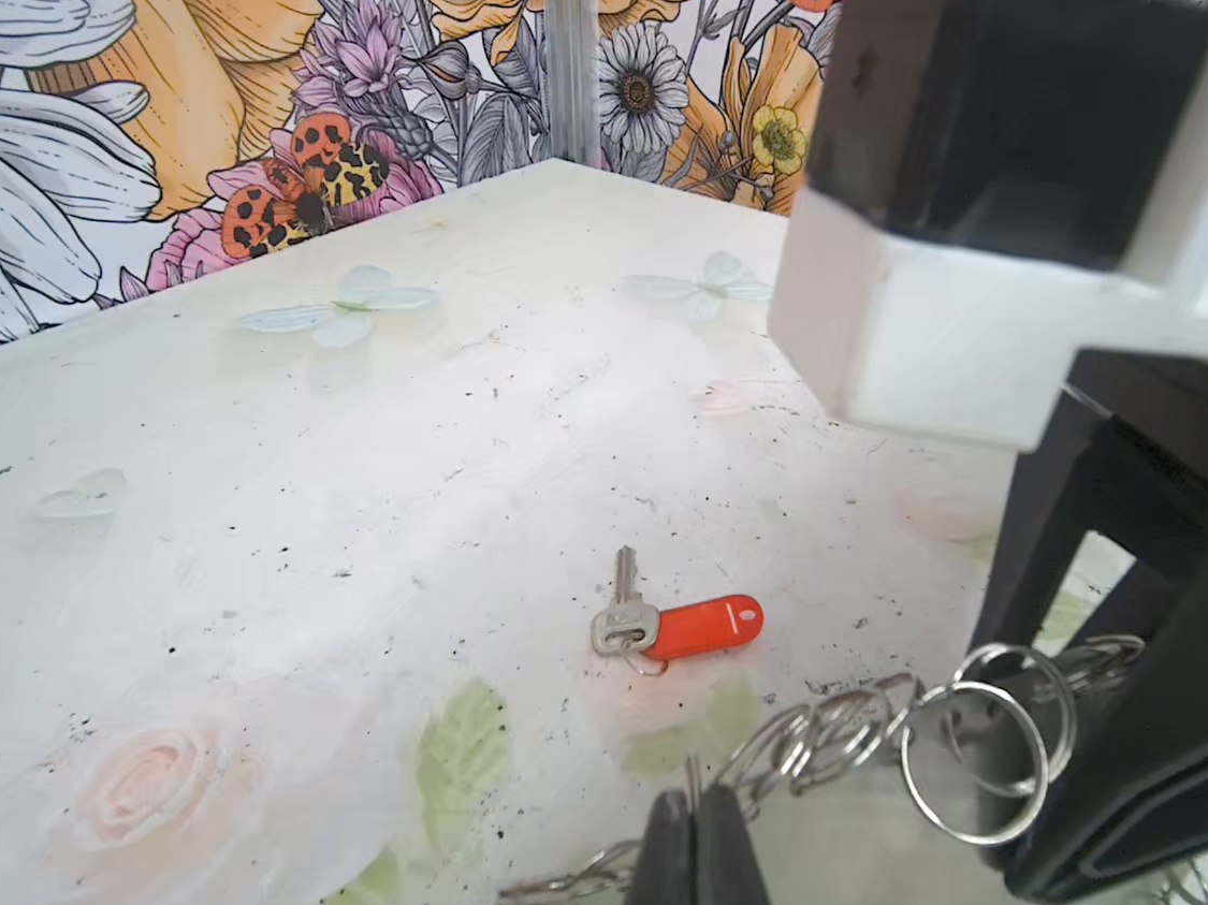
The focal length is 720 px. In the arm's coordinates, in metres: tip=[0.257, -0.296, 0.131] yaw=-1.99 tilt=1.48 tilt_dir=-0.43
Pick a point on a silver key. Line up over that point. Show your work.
Silver key: at (626, 627)
Going straight down, the gripper lands: below the picture
Error right in the picture ≈ -0.019 m
Error up in the picture ≈ 0.141 m
Picture right, in the arm's axes = (cos(yaw), sin(yaw)) = (cos(-1.99), sin(-1.99)) = (-0.407, -0.913)
Picture up, in the arm's axes = (-sin(yaw), cos(yaw)) = (0.913, -0.407)
Move = error right · picture right + error up · picture up = -0.019 · (-0.407, -0.913) + 0.141 · (0.913, -0.407) = (0.136, -0.040) m
Target = tip + move = (0.257, -0.296) + (0.136, -0.040) = (0.393, -0.336) m
Length of the move = √(0.136² + (-0.040)²) = 0.142 m
Already lined up (within 0.02 m)? 0.142 ≥ 0.02, so no
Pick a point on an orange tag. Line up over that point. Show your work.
Orange tag: at (704, 627)
Going straight down, the gripper lands: below the picture
Error right in the picture ≈ 0.011 m
Error up in the picture ≈ 0.138 m
Picture right, in the arm's axes = (cos(yaw), sin(yaw)) = (cos(-1.99), sin(-1.99)) = (-0.407, -0.913)
Picture up, in the arm's axes = (-sin(yaw), cos(yaw)) = (0.913, -0.407)
Move = error right · picture right + error up · picture up = 0.011 · (-0.407, -0.913) + 0.138 · (0.913, -0.407) = (0.122, -0.066) m
Target = tip + move = (0.257, -0.296) + (0.122, -0.066) = (0.379, -0.362) m
Length of the move = √(0.122² + (-0.066)²) = 0.139 m
Already lined up (within 0.02 m)? 0.139 ≥ 0.02, so no
